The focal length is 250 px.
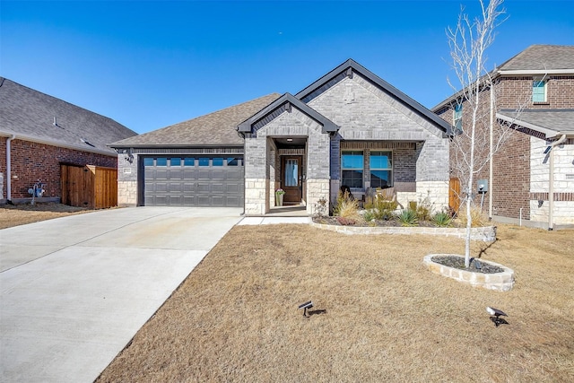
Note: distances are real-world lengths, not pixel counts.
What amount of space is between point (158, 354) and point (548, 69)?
1686 cm

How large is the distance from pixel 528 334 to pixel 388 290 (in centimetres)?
163

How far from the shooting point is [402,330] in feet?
9.97

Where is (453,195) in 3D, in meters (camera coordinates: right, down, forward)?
(7.70, 0.17, 11.75)

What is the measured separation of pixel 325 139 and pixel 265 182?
2721mm

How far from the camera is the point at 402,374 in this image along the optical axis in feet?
7.86

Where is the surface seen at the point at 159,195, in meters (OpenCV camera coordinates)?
(-6.59, 0.23, 13.09)

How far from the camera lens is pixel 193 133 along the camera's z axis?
44.6ft

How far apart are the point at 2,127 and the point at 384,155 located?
57.1 feet

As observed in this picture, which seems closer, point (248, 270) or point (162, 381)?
point (162, 381)

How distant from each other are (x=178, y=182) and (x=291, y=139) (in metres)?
6.48

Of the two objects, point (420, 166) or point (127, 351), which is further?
point (420, 166)

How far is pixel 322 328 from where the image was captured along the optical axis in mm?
3025

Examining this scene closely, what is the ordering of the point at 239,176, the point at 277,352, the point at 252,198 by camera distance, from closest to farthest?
the point at 277,352
the point at 252,198
the point at 239,176

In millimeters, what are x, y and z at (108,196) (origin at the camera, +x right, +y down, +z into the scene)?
(-9471, 286, 13500)

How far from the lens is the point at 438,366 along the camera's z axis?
8.21 ft

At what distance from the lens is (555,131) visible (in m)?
8.70

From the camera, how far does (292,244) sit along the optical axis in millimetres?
5895

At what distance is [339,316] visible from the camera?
3.29 meters

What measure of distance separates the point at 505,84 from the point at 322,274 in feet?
42.5

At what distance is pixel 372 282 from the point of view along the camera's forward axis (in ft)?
13.7

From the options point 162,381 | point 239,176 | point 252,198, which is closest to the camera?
point 162,381

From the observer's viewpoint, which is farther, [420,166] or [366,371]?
[420,166]
